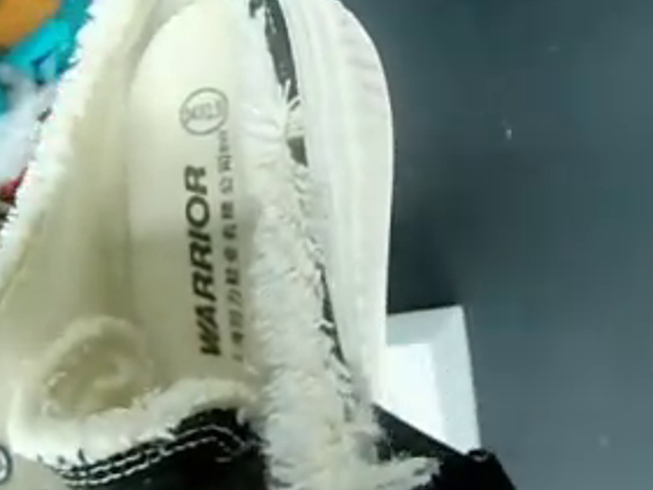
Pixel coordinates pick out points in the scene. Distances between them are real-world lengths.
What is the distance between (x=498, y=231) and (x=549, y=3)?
18.7 cm

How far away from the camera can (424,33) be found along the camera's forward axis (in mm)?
360

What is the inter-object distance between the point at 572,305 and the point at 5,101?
173.5cm

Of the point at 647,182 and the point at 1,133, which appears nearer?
the point at 647,182

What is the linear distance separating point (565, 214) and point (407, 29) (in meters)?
0.191

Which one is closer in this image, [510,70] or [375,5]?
[510,70]

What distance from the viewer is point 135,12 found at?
10.2 centimetres

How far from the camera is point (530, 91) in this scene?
1.083ft

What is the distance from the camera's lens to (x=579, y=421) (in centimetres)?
31.3

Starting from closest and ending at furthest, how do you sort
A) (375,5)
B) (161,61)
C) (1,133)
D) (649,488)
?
(161,61)
(649,488)
(375,5)
(1,133)

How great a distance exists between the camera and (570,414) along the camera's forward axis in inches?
12.43

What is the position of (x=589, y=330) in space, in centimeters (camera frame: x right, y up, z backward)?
(18.7, -6.3, -31.3)

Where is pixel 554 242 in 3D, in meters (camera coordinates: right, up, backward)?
(0.162, 0.001, -0.324)

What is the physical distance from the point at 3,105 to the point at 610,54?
5.602 ft

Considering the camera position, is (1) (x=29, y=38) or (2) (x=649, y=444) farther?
(1) (x=29, y=38)

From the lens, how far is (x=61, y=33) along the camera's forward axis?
4.263 feet

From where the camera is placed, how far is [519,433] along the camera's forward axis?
32.9 centimetres

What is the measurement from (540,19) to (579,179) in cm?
12.9

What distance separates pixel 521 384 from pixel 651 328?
106 millimetres

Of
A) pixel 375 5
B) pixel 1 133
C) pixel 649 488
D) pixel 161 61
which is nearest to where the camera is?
pixel 161 61

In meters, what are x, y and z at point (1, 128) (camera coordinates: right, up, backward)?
(-1.087, 0.378, -1.343)

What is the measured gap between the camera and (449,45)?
1.158 feet

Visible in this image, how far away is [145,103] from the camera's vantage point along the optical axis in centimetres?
10.9
